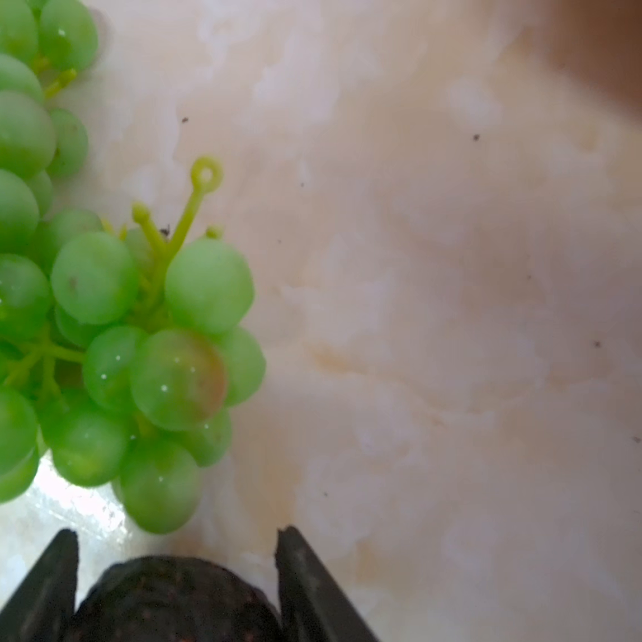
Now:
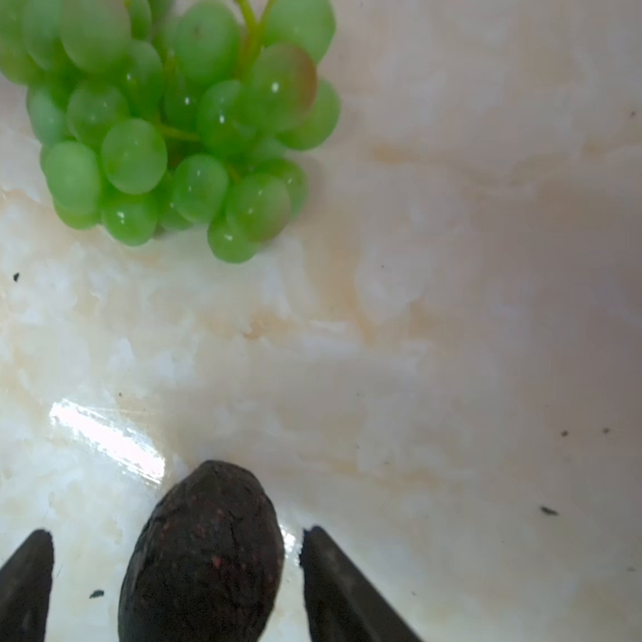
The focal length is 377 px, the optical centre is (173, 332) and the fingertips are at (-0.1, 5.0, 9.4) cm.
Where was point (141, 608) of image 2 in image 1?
out of view
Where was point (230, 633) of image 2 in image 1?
out of view
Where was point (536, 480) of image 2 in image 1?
out of view
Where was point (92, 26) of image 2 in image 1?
out of view
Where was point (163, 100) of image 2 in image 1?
[52, 314]
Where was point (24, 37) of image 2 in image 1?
out of view
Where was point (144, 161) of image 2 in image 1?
out of view
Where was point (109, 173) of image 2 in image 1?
out of view
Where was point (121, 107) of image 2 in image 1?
out of view
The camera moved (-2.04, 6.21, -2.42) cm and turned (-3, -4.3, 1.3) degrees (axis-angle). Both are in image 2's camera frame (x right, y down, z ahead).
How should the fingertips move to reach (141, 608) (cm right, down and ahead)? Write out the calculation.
Same point in image 1: out of view, so can't triangulate
Depth by eye: about 11.0 cm
Right of the camera: about -0.9 cm
Down from the camera: about 7.5 cm
Offset = (right, down, depth) - fingertips = (-0.9, 7.5, 11.0) - (-0.1, 5.0, 9.4) = (-0.8, 2.5, 1.6) cm
Between the fingers? no
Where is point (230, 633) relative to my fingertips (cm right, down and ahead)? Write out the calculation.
Same point in image 1: out of view, so can't triangulate
Depth by eye: about 10.4 cm
Right of the camera: about 1.6 cm
Down from the camera: about 7.8 cm
Offset = (right, down, depth) - fingertips = (1.6, 7.8, 10.4) - (-0.1, 5.0, 9.4) = (1.7, 2.8, 1.0) cm
Between the fingers? no
